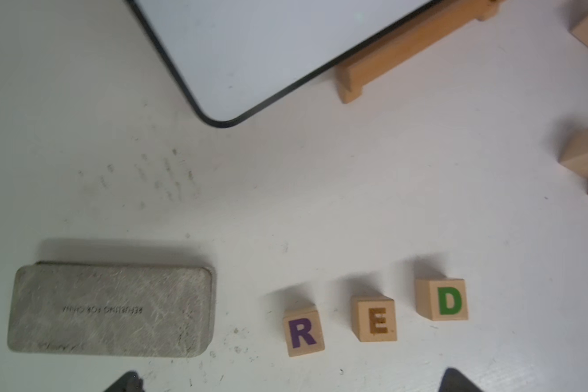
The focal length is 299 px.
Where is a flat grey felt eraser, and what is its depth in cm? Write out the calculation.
Position in the image: (111, 310)
Edge pixels: (10, 307), (214, 312)
Apparent size = sqrt((214 - 10)^2 + (312 - 307)^2) = 204 px
Physical size: about 16.5 cm
Depth = focal length * physical size / apparent size = 299 * 16.5 / 204 = 24.2 cm
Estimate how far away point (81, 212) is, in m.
0.286
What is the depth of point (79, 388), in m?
0.265
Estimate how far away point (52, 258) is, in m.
0.281
